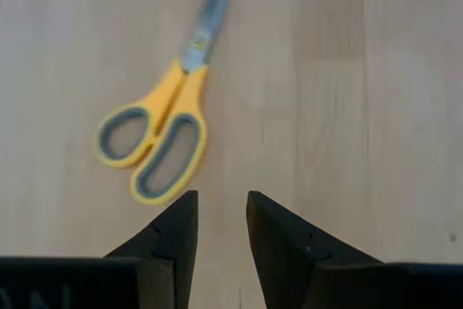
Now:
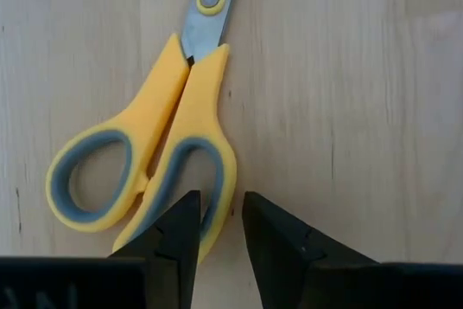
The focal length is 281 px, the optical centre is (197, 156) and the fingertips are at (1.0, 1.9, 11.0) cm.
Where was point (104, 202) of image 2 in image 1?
[129, 148]
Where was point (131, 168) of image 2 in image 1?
[147, 129]
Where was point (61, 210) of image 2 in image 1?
[101, 153]
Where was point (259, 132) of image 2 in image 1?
[222, 115]
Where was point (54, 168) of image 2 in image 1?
[101, 127]
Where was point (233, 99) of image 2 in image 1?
[208, 97]
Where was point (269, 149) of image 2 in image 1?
[227, 125]
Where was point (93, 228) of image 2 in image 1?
[120, 164]
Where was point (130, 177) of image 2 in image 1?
[146, 134]
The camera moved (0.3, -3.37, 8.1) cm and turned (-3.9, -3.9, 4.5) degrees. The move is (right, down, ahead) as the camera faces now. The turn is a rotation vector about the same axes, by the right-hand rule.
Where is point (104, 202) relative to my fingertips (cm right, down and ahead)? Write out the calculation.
Match in image 1: (129, 148)
Lens distortion: small
Without the rotation = (129, 148) rotated by (3.9, 3.9, -4.5) degrees = (148, 134)
Parallax in y = 134 - 202 = -68 px
Pixels from centre = 134 - 156 = -22 px
Depth = (focal length × move down - pixels from centre × move ahead) / parallax = (281 × (-3.37) - (-22) × 8.1) / (-68) = (-946.97 - (-178.2)) / (-68) = -768.77 / (-68) = 11.3 cm
Right of the camera = (x - centre x) × depth / focal length = (104 - 197) × 11.3 / 281 = -3.7 cm
Down from the camera = (y - centre y) × depth / focal length = (202 - 156) × 11.3 / 281 = 1.8 cm
From the fingertips = (right, down, depth) - fingertips = (-3.7, 1.8, 11.3) - (1.0, 1.9, 11.0) = (-4.7, -0.1, 0.3) cm
If I closed now, would that point be between the fingertips? maybe
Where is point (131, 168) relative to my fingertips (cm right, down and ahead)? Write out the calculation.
Match in image 1: (147, 129)
Lens distortion: small
Without the rotation = (147, 129) rotated by (3.9, 3.9, -4.5) degrees = (163, 113)
Parallax in y = 113 - 168 = -55 px
Pixels from centre = 113 - 156 = -43 px
Depth = (focal length × move down - pixels from centre × move ahead) / parallax = (281 × (-3.37) - (-43) × 8.1) / (-55) = (-946.97 - (-348.3)) / (-55) = -598.67 / (-55) = 10.9 cm
Right of the camera = (x - centre x) × depth / focal length = (131 - 197) × 10.9 / 281 = -2.6 cm
Down from the camera = (y - centre y) × depth / focal length = (168 - 156) × 10.9 / 281 = 0.5 cm
From the fingertips = (right, down, depth) - fingertips = (-2.6, 0.5, 10.9) - (1.0, 1.9, 11.0) = (-3.6, -1.4, -0.1) cm
If I closed now, would that point be between the fingertips? maybe
